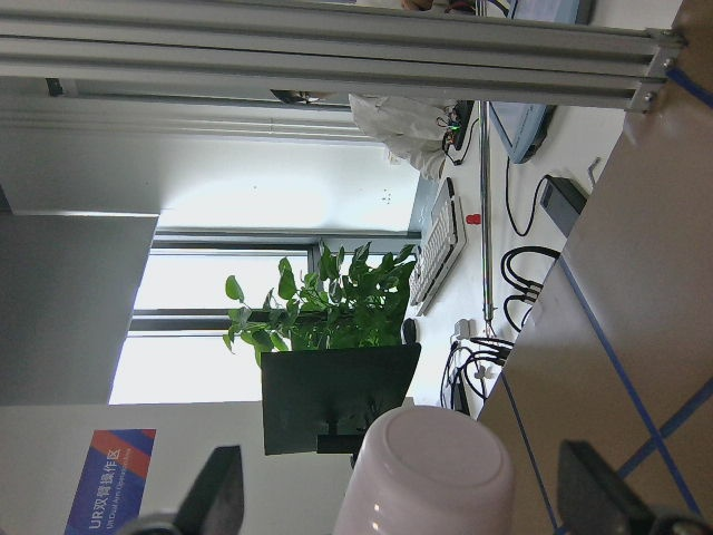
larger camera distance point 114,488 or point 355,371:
point 114,488
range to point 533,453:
693 millimetres
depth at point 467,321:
1147 millimetres
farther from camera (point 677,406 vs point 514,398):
point 514,398
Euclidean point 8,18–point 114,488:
2485 millimetres
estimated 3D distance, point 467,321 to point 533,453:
472 millimetres
